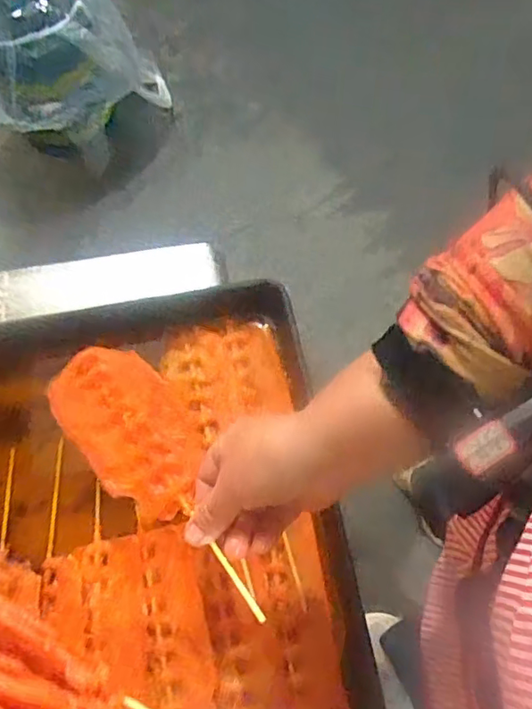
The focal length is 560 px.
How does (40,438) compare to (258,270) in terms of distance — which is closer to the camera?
(40,438)

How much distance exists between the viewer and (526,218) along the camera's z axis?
28.5cm

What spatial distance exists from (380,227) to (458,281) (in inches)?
52.68

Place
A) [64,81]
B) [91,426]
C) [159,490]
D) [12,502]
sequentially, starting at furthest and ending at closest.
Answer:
1. [64,81]
2. [12,502]
3. [91,426]
4. [159,490]

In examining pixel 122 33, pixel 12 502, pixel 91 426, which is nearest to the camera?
pixel 91 426

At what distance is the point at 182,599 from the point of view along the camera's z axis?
459mm

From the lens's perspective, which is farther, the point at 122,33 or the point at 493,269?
the point at 122,33

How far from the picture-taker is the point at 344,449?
12.33 inches

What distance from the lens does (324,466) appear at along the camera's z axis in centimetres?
31.7

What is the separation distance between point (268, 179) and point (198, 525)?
1468 mm

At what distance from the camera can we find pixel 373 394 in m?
0.312

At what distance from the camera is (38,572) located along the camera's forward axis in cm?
47.4

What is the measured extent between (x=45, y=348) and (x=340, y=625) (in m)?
0.364

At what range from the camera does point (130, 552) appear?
1.565 ft

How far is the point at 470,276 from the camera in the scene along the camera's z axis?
0.291 metres

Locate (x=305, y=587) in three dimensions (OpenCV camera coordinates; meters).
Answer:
(0.034, 0.194, 0.460)

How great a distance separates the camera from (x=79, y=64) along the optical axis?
4.562 feet

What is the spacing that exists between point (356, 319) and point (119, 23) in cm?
100.7

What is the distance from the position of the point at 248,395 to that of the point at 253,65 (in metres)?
1.737

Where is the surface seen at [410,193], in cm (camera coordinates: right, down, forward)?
(41.6, -46.1, 161.9)

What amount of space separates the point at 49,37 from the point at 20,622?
1.353 metres

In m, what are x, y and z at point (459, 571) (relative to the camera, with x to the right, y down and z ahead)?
(0.139, 0.155, 0.389)

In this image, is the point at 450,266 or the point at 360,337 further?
the point at 360,337
